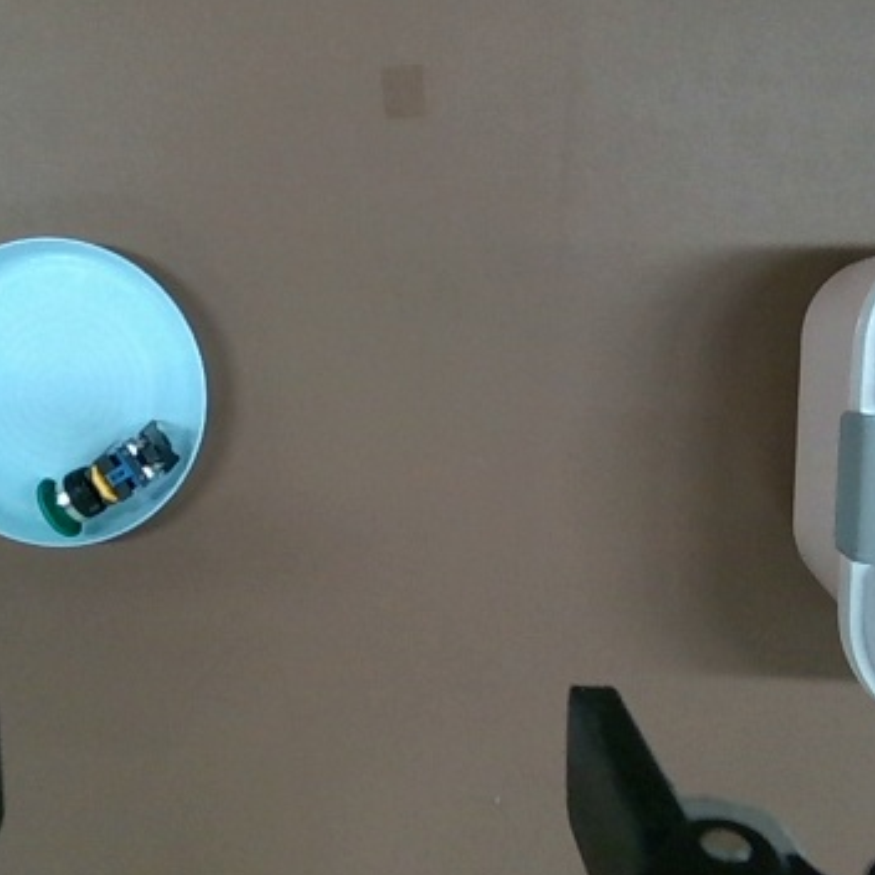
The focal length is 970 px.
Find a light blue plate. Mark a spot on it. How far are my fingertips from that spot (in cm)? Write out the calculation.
Where the fingertips would meet: at (290, 708), depth ~ 16.4 cm
Light blue plate: at (48, 346), depth ~ 57.8 cm
Ahead = object depth - fingertip depth = 57.8 - 16.4 = 41.4 cm
Right of the fingertips ~ -17.1 cm
Down from the fingertips ~ -6.1 cm
Straight-line distance = sqrt(ahead**2 + right**2 + down**2) = sqrt(41.4**2 + (-17.1)**2 + (-6.1)**2) = 45.2 cm
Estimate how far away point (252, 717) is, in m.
0.59
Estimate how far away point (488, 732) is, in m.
0.59
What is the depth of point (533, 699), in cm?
58.2
